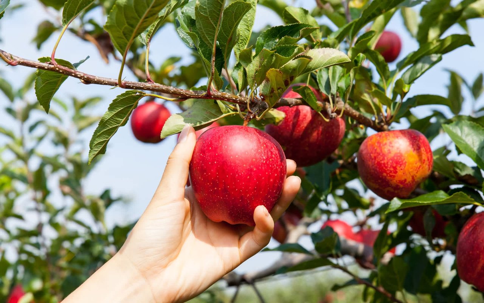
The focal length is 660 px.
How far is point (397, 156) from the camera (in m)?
0.630
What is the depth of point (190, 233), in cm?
61.3
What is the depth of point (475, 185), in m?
0.653
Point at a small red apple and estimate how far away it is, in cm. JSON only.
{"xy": [236, 172], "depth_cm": 52.8}
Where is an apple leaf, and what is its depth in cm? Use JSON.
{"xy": [430, 200], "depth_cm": 57.4}
